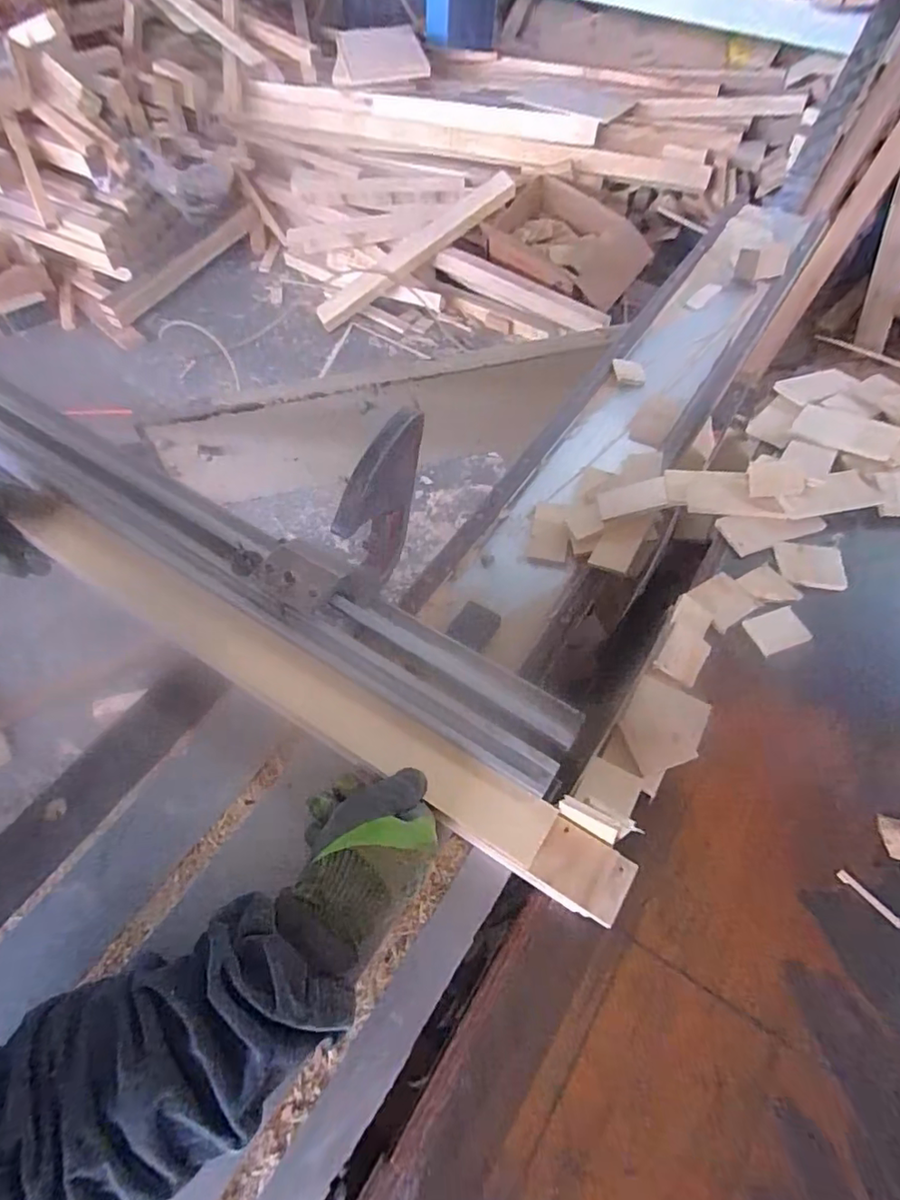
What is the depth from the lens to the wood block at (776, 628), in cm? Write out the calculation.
Edges: (751, 640), (802, 621)
Physical span parallel to the image plane ≈ 5.4 cm
Span in the image = sqrt((802 - 751)^2 + (640 - 621)^2) = 54 px
Focal length ≈ 550 px
Distance = focal length * physical span / span in the image = 550 * 5.4 / 54 = 55.0 cm
